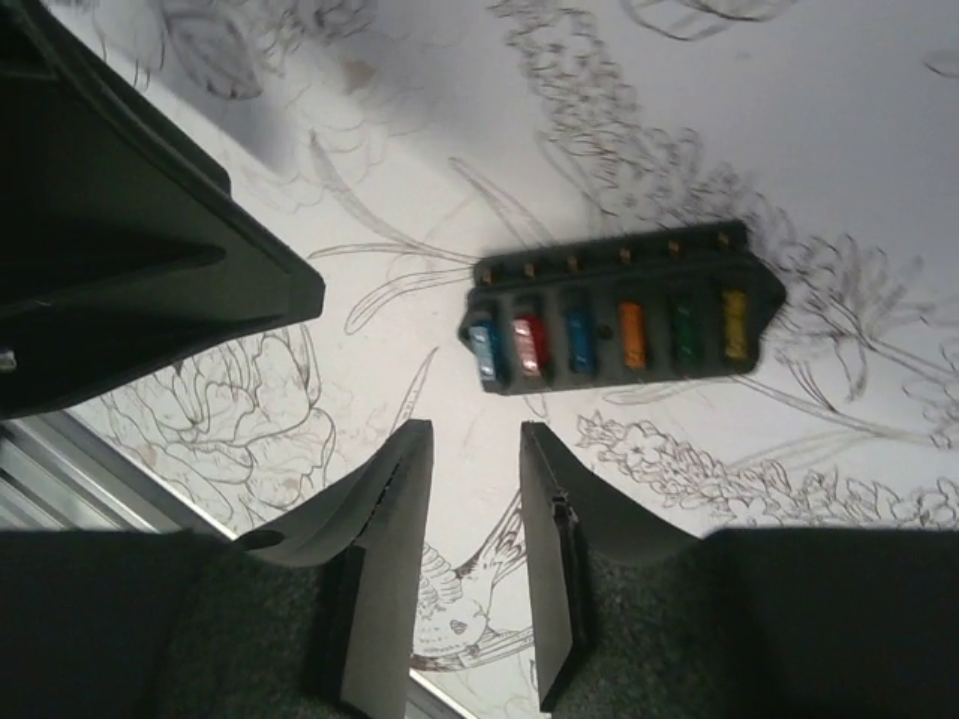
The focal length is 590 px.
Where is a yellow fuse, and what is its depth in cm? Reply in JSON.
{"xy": [734, 298], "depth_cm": 17.3}
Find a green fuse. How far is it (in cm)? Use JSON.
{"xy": [684, 318], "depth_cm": 17.8}
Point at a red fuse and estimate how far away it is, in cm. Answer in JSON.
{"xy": [528, 328], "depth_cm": 19.4}
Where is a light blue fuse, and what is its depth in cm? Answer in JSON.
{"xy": [484, 337], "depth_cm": 20.1}
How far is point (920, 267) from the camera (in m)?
0.184
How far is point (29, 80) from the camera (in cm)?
9.9
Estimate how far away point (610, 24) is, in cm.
18.4
